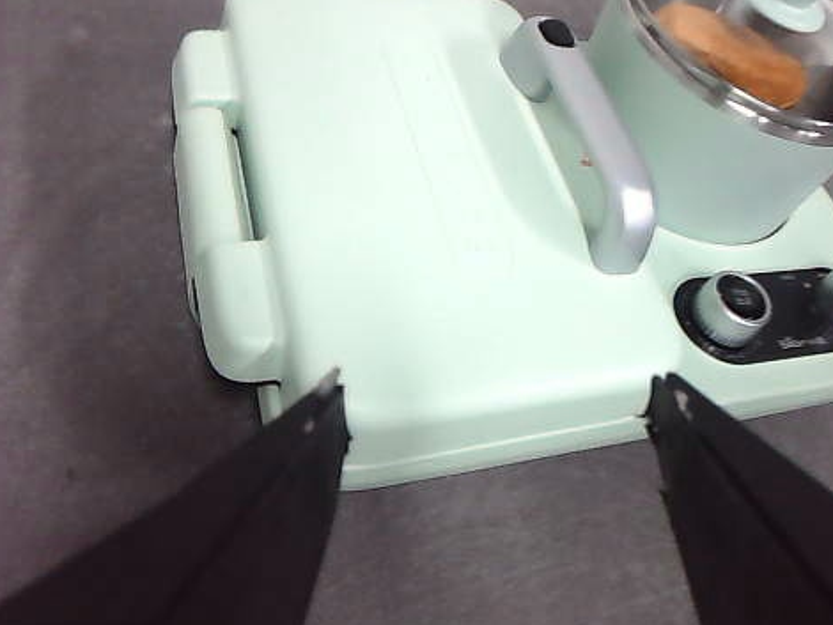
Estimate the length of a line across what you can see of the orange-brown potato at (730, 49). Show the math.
True size ~ 8.4 cm
Edge pixels: (664, 7), (802, 95)
Apparent size = sqrt((802 - 664)**2 + (95 - 7)**2) = 164 px
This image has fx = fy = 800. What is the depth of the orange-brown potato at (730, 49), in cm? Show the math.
Depth = focal length * true size / apparent size = 800 * 8.4 / 164 = 41.0 cm
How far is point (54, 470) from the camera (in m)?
0.310
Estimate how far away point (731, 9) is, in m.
0.422
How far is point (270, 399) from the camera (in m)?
0.301
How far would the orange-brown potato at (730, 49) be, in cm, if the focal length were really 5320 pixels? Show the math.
Depth = focal length * true size / apparent size = 5320 * 8.4 / 164 = 272.5 cm
